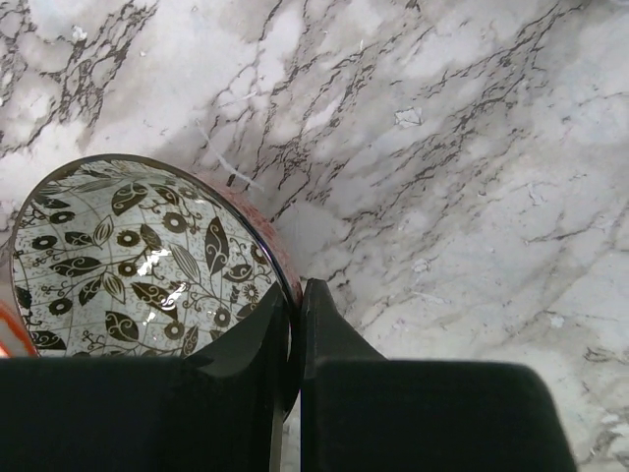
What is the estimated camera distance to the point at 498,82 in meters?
0.156

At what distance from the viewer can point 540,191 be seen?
16.8 centimetres

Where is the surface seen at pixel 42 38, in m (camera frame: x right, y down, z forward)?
(-0.121, -0.089, 0.168)

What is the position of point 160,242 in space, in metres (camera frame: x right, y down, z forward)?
(-0.071, 0.001, 0.174)

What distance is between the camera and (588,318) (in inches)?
7.28

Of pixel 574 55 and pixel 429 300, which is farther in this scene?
pixel 429 300

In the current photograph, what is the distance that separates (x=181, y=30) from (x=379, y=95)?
0.290ft

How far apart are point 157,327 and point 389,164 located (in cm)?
13.1

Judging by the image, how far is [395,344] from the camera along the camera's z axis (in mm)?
200

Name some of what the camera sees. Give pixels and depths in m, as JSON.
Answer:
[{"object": "dark leaf-patterned bowl", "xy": [127, 256], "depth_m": 0.173}]

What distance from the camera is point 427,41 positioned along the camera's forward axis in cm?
15.4

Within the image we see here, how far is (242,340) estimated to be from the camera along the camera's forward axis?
87 millimetres

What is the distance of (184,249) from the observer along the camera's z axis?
17.6 cm

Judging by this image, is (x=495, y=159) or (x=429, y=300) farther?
(x=429, y=300)

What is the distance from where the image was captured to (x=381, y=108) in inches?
6.45

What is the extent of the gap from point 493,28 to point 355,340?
13.8 centimetres

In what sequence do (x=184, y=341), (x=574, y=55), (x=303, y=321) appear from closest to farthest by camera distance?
(x=303, y=321) < (x=574, y=55) < (x=184, y=341)

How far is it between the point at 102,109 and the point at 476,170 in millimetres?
171
